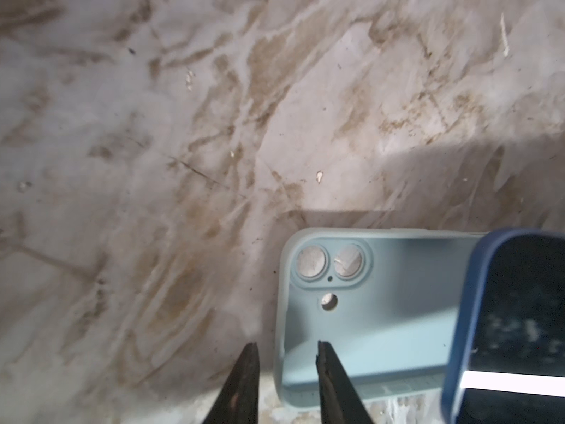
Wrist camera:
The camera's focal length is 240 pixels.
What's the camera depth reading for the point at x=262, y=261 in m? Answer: 0.100 meters
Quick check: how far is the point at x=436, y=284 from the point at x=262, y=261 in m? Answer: 0.088 meters
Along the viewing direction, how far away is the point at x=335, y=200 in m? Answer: 0.104 meters
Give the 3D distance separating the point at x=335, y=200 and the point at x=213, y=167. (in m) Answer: 0.052 meters
